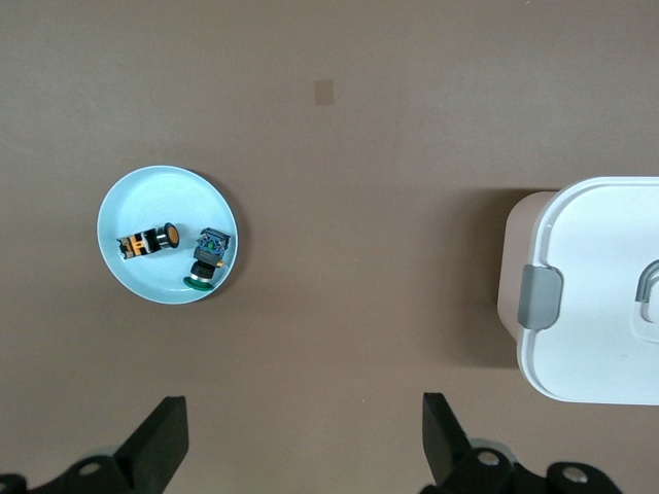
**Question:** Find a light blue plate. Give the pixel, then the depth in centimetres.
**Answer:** column 114, row 201, 52 cm

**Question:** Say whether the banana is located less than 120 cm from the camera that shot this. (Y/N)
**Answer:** I can't find the banana in this picture.

